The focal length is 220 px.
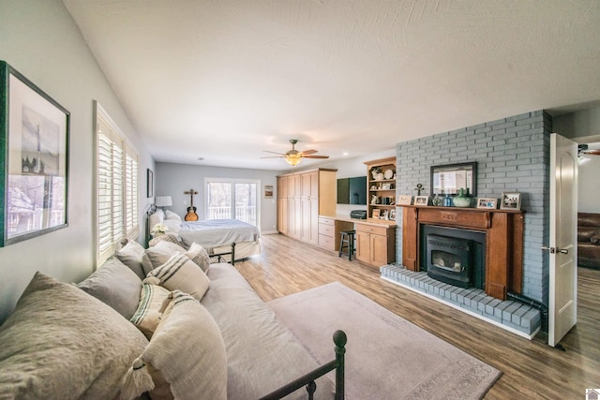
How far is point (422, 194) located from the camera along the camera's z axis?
3662mm

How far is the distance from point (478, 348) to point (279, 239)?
555cm

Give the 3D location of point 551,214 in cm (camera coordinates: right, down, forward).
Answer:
(239, 14, 208)

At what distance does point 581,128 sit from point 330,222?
4.10 metres

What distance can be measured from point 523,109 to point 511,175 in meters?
0.77

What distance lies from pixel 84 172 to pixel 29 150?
27.2 inches

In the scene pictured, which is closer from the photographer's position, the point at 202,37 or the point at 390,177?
the point at 202,37

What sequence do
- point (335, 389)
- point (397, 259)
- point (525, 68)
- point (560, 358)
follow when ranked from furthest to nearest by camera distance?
1. point (397, 259)
2. point (560, 358)
3. point (525, 68)
4. point (335, 389)

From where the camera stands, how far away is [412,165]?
3.78 metres

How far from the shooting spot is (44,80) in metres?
0.99

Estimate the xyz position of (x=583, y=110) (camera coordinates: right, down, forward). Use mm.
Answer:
(3153, -1001, 2438)

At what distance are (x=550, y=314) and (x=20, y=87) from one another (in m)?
3.99

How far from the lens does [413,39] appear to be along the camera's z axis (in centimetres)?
136

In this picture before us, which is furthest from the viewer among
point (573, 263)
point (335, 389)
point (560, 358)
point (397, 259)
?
point (397, 259)

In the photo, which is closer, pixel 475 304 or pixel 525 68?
pixel 525 68

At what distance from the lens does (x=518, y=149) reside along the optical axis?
8.67 feet

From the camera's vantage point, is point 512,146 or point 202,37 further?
point 512,146

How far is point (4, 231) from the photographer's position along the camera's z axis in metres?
0.73

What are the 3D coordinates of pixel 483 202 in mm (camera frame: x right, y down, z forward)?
(2420, 37, 2895)

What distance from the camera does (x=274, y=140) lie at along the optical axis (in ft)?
12.3

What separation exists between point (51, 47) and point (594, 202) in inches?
325

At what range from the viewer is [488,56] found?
1515 millimetres

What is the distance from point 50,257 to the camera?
1058 millimetres
